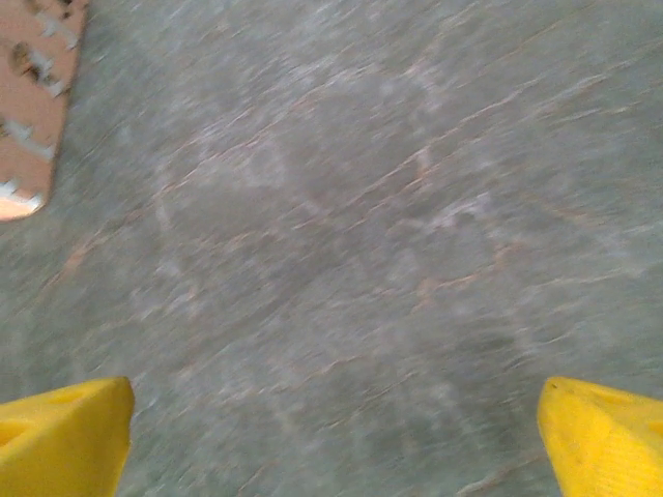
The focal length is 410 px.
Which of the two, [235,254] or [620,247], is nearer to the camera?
[620,247]

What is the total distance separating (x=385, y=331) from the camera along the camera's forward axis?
159mm

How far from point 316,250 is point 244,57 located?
0.125 meters

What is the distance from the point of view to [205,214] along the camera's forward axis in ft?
0.667

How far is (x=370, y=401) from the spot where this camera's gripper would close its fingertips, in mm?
67

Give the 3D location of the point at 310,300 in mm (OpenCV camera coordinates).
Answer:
(-11, 24, 173)

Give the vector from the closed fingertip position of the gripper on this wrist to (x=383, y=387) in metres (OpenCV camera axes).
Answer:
(0.018, 0.019, 0.060)

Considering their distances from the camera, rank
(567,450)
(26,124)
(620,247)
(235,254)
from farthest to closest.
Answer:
(26,124) > (235,254) > (620,247) > (567,450)

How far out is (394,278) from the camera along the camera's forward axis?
0.164m

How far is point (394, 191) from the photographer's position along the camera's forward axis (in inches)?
6.88

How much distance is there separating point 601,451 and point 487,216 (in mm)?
99

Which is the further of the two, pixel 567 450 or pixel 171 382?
pixel 171 382

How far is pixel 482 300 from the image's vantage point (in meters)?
0.151

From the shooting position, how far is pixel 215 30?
23.9 cm

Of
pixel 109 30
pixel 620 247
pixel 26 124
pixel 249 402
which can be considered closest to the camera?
pixel 620 247

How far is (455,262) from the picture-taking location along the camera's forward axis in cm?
15.8

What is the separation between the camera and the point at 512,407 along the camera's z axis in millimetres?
139

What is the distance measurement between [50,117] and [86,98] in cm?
2.5

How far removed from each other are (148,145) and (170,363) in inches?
4.88

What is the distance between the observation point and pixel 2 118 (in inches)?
8.82

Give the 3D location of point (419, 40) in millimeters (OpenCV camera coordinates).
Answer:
(40, -98, 192)

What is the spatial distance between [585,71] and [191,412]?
0.719 ft

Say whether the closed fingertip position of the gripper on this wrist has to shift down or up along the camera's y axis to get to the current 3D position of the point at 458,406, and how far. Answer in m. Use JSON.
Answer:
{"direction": "down", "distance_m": 0.023}

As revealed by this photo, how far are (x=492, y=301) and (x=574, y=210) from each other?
46 mm

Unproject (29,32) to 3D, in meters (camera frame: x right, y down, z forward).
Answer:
(-0.186, -0.129, 0.245)

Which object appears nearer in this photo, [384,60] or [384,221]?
[384,221]

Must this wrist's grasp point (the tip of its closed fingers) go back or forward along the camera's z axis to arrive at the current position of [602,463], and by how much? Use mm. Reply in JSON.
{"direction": "back", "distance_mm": 19}
